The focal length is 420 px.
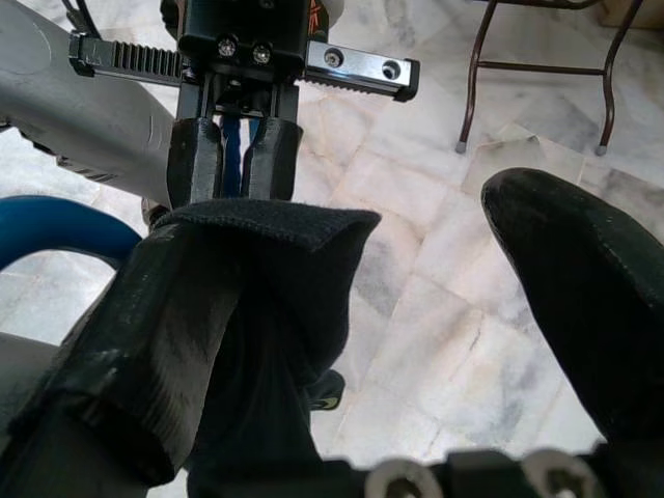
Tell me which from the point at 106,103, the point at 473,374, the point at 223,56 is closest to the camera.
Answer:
the point at 223,56

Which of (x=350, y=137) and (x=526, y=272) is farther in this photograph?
(x=350, y=137)

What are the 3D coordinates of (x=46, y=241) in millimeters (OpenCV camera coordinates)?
(-49, 0, 71)

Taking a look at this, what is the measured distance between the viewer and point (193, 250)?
6.9 cm

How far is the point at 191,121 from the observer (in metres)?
0.140

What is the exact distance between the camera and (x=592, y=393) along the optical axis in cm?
6.9

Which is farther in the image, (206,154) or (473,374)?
(473,374)

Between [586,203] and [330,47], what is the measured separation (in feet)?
0.355

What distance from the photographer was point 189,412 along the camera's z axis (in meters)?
0.067

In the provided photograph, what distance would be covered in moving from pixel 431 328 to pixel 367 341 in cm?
13.6

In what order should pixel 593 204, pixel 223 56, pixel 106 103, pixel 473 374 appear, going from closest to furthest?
pixel 593 204 < pixel 223 56 < pixel 106 103 < pixel 473 374

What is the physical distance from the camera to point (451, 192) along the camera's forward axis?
3.179ft

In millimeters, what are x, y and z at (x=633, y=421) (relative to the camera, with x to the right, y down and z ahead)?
(44, 26, 61)

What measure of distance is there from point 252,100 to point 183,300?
0.109m

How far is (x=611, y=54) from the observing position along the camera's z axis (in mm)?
1063

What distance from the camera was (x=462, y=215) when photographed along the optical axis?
951mm

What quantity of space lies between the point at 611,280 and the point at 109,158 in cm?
30.2

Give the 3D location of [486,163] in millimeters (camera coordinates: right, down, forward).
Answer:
(371, -191, 1003)

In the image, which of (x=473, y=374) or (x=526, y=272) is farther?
(x=473, y=374)

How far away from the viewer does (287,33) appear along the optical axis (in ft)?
0.448

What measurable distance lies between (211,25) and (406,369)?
78.9cm

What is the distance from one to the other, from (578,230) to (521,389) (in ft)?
2.905

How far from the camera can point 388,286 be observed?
883 millimetres
